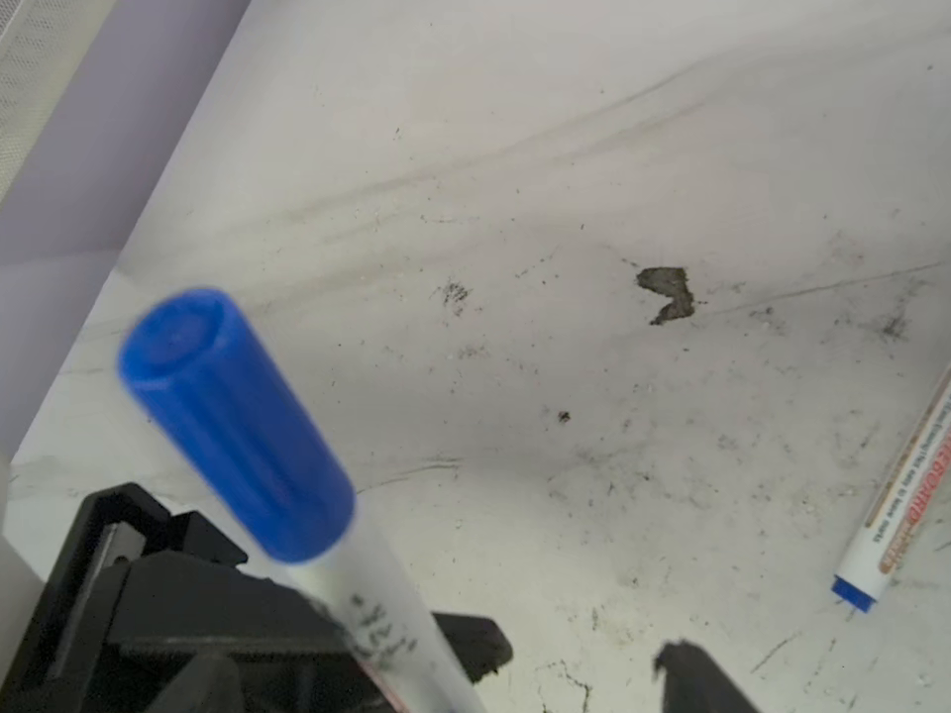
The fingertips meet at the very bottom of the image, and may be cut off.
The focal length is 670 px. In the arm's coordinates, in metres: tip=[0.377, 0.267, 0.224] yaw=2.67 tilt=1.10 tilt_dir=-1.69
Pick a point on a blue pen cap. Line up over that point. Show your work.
Blue pen cap: pixel (204, 380)
Where the gripper would land: (750, 699)
Gap right in the picture: about 0.006 m (measured in the arm's xy plane; from this camera angle, the point appears left of the landing spot)
Gap up in the picture: about 0.024 m
Picture right, in the arm's axes = (cos(yaw), sin(yaw)) = (cos(2.67), sin(2.67)) = (-0.891, 0.454)
Picture up, in the arm's axes = (-sin(yaw), cos(yaw)) = (-0.454, -0.891)
Move = gap right * picture right + gap up * picture up = 0.006 * (-0.891, 0.454) + 0.024 * (-0.454, -0.891) = (-0.016, -0.019) m
New position = tip + move = (0.377, 0.267) + (-0.016, -0.019) = (0.361, 0.248) m
Length of the move = sqrt((-0.016)^2 + (-0.019)^2) = 0.025 m
Already lined up (within 0.02 m)? 0.025 >= 0.02, so no
